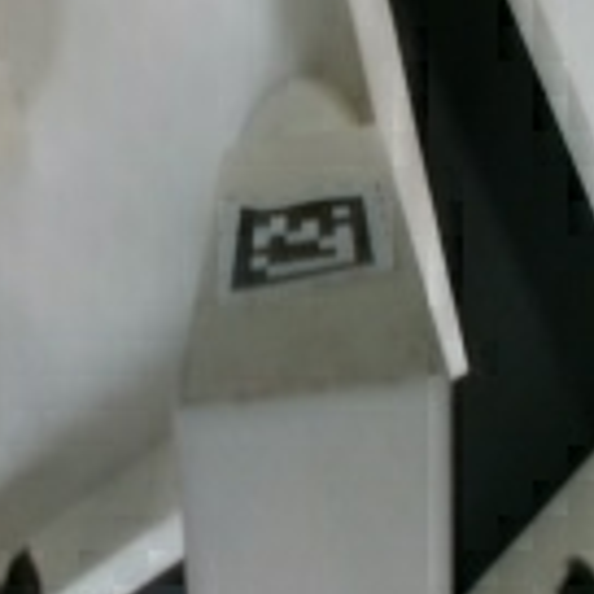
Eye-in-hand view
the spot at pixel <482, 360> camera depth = 17 cm.
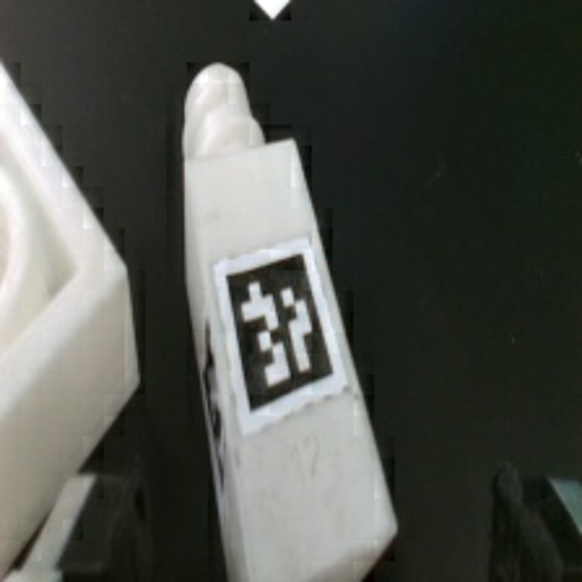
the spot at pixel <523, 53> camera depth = 21 cm.
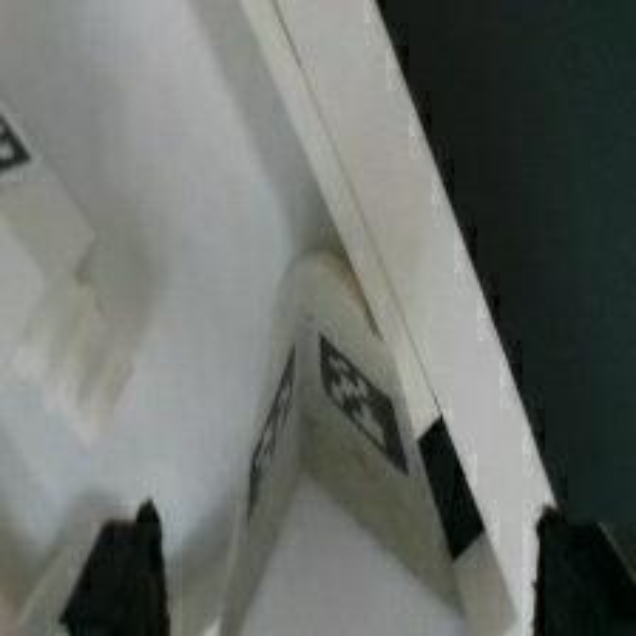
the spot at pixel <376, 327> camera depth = 13 cm.
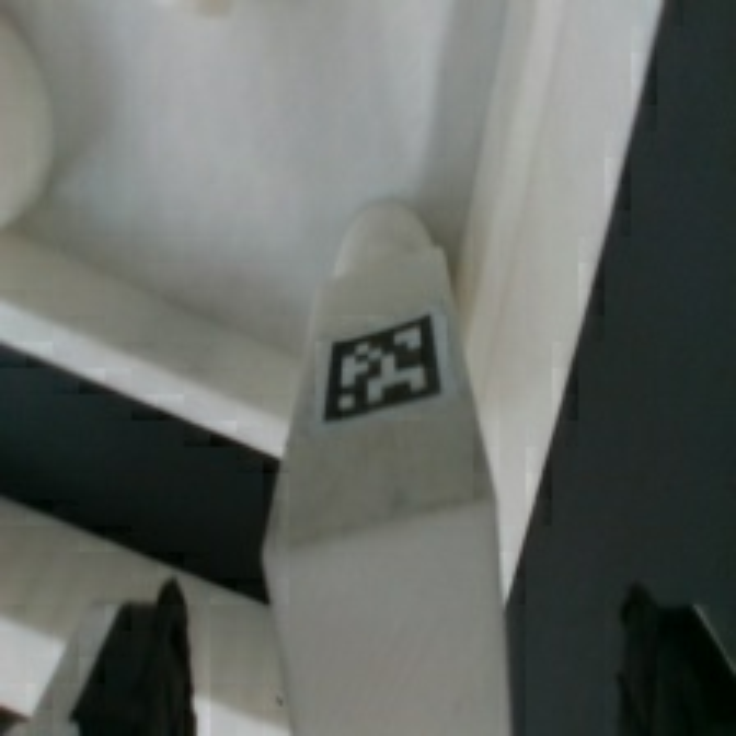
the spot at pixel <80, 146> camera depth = 15 cm.
